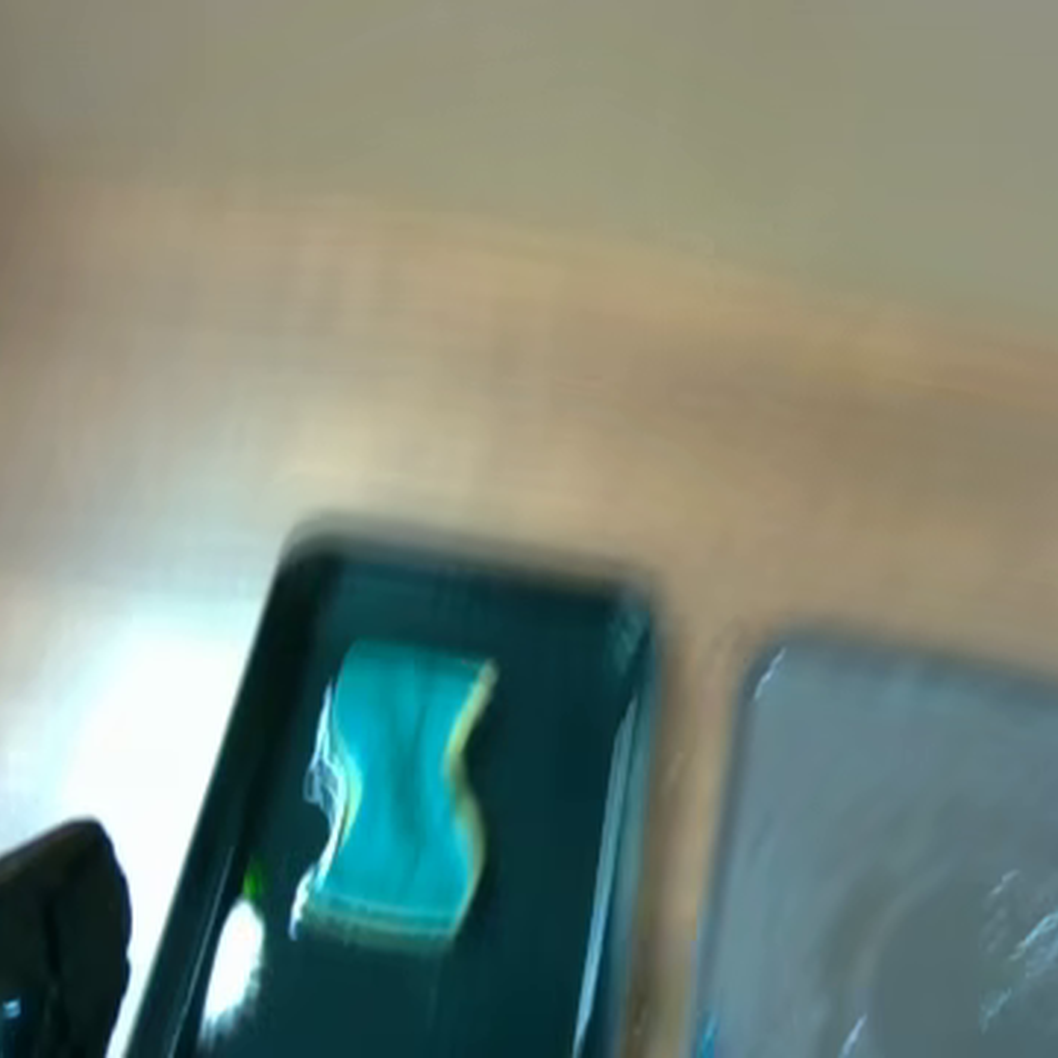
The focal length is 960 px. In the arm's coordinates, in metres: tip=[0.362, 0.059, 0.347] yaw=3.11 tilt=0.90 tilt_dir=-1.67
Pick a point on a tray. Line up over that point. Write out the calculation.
Tray: pixel (521, 994)
Spot straight below the gripper: (533, 953)
Error right in the image ~ -0.004 m
Error up in the image ~ -0.016 m
Image right, in the arm's axes = (cos(yaw), sin(yaw)) = (cos(3.11), sin(3.11)) = (-1.000, 0.032)
Image up, in the arm's axes = (-sin(yaw), cos(yaw)) = (-0.032, -1.000)
Move = error right * image right + error up * image up = -0.004 * (-1.000, 0.032) + (-0.016) * (-0.032, -1.000) = (0.005, 0.016) m
New position = tip + move = (0.362, 0.059) + (0.005, 0.016) = (0.367, 0.075) m
Length of the move = sqrt(0.005**2 + 0.016**2) = 0.017 m
Lined up already (within 0.02 m)? 0.017 < 0.02, so yes
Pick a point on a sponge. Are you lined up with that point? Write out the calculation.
Sponge: pixel (389, 883)
Spot straight below the gripper: (533, 953)
Error right in the image ~ -0.063 m
Error up in the image ~ 0.027 m
Image right, in the arm's axes = (cos(yaw), sin(yaw)) = (cos(3.11), sin(3.11)) = (-1.000, 0.032)
Image up, in the arm's axes = (-sin(yaw), cos(yaw)) = (-0.032, -1.000)
Move = error right * image right + error up * image up = -0.063 * (-1.000, 0.032) + 0.027 * (-0.032, -1.000) = (0.062, -0.029) m
New position = tip + move = (0.362, 0.059) + (0.062, -0.029) = (0.424, 0.030) m
Length of the move = sqrt(0.062**2 + (-0.029)**2) = 0.068 m
Lined up (within 0.02 m)? 0.068 >= 0.02, so no
